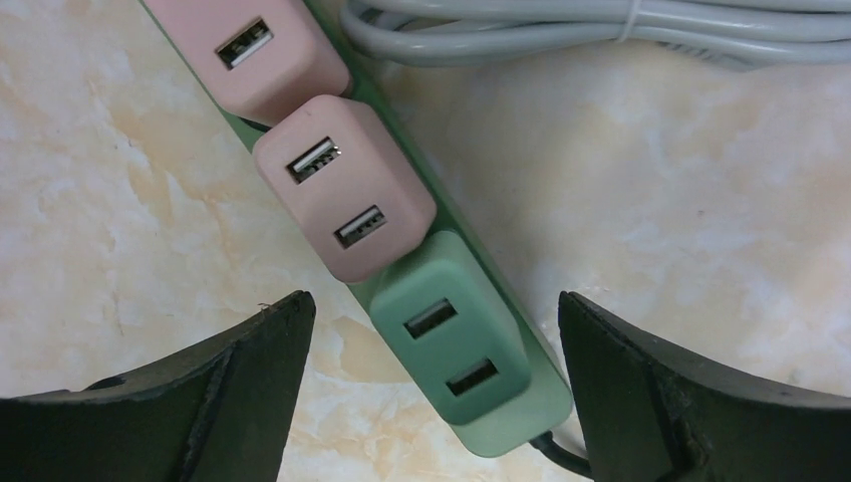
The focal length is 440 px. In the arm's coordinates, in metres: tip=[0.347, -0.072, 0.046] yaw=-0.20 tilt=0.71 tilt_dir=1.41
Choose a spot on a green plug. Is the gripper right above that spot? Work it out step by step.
Green plug: pixel (449, 346)
Where the gripper would land: (432, 297)
Error right in the image ≈ 0.005 m
Error up in the image ≈ 0.002 m
Image right, in the arm's axes = (cos(yaw), sin(yaw)) = (cos(-0.20), sin(-0.20)) = (0.980, -0.199)
Image up, in the arm's axes = (-sin(yaw), cos(yaw)) = (0.199, 0.980)
Move = error right × image right + error up × image up = 0.005 × (0.980, -0.199) + 0.002 × (0.199, 0.980) = (0.005, 0.001) m
Target = tip + move = (0.347, -0.072) + (0.005, 0.001) = (0.352, -0.071) m
Distance to move = √(0.005² + 0.001²) = 0.005 m
Lined up (within 0.02 m)? 0.005 < 0.02, so yes
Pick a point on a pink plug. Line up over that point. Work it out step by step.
Pink plug: pixel (341, 202)
Where the gripper would land: (432, 297)
Error right in the image ≈ -0.020 m
Error up in the image ≈ 0.036 m
Image right, in the arm's axes = (cos(yaw), sin(yaw)) = (cos(-0.20), sin(-0.20)) = (0.980, -0.199)
Image up, in the arm's axes = (-sin(yaw), cos(yaw)) = (0.199, 0.980)
Move = error right × image right + error up × image up = -0.020 × (0.980, -0.199) + 0.036 × (0.199, 0.980) = (-0.012, 0.039) m
Target = tip + move = (0.347, -0.072) + (-0.012, 0.039) = (0.335, -0.033) m
Distance to move = √((-0.012)² + 0.039²) = 0.041 m
Lined up to begin with (within 0.02 m)? 0.041 ≥ 0.02, so no
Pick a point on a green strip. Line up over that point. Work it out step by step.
Green strip: pixel (512, 434)
Where the gripper would land: (432, 297)
Error right in the image ≈ 0.029 m
Error up in the image ≈ -0.053 m
Image right, in the arm's axes = (cos(yaw), sin(yaw)) = (cos(-0.20), sin(-0.20)) = (0.980, -0.199)
Image up, in the arm's axes = (-sin(yaw), cos(yaw)) = (0.199, 0.980)
Move = error right × image right + error up × image up = 0.029 × (0.980, -0.199) + (-0.053) × (0.199, 0.980) = (0.018, -0.058) m
Target = tip + move = (0.347, -0.072) + (0.018, -0.058) = (0.365, -0.130) m
Distance to move = √(0.018² + (-0.058)²) = 0.061 m
Lined up to begin with (within 0.02 m)? 0.061 ≥ 0.02, so no
